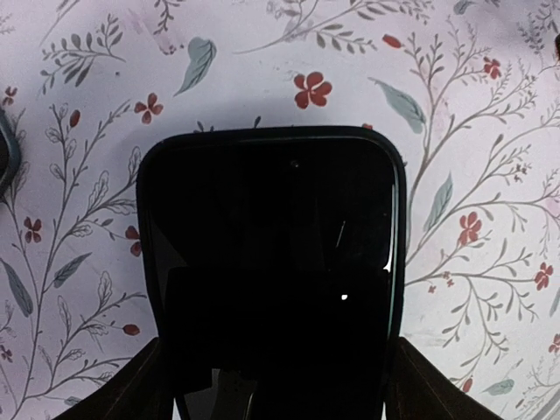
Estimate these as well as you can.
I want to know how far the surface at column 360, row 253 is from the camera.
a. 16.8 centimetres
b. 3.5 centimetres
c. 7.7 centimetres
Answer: c
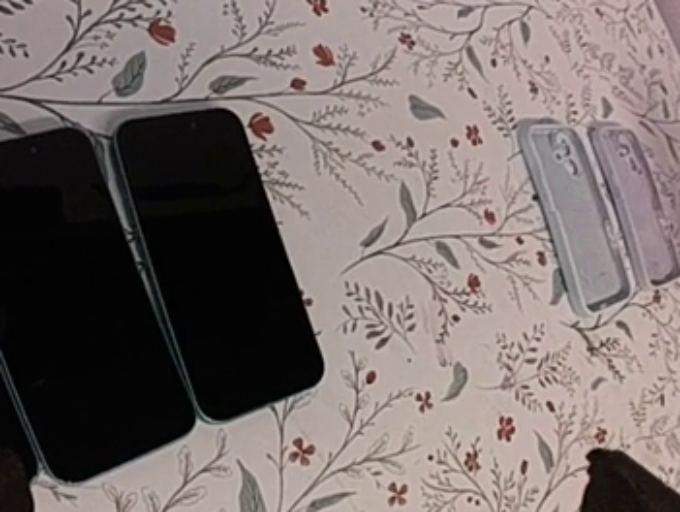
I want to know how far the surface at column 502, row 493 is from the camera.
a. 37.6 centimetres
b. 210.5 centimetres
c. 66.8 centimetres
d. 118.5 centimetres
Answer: a
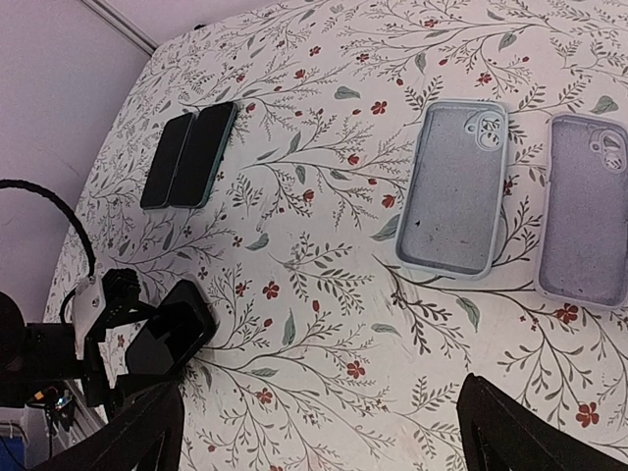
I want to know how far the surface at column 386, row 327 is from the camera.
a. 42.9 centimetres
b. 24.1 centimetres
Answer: b
